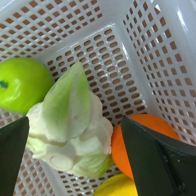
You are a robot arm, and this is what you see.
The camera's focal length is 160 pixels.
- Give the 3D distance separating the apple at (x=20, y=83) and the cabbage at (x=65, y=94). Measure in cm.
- ~6.2 cm
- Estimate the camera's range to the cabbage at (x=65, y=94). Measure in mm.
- ~158 mm
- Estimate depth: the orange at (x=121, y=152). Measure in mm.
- ~178 mm
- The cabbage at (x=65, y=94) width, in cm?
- ~9.7 cm
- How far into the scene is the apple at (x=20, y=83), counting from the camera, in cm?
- ~18.6 cm
